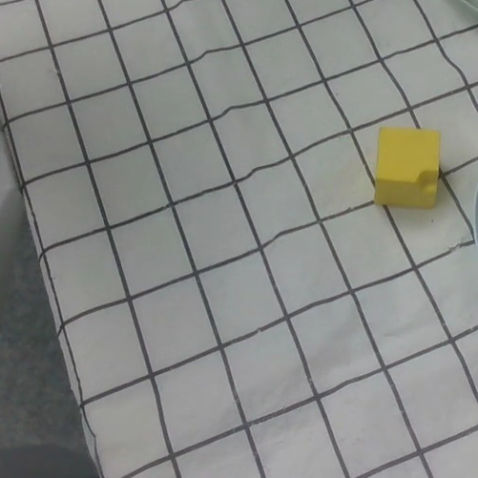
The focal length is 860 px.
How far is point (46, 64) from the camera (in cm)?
59.2
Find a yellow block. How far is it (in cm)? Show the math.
Location: (408, 146)
Opposite edges: (405, 206), (410, 128)
Size in the image = √((410 − 405)² + (206 − 128)²) = 78 px
Physical size ≈ 4.6 cm
Depth = focal length × physical size / size in the image = 860 × 4.6 / 78 = 50.7 cm
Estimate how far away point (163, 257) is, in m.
0.516
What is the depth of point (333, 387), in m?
0.471
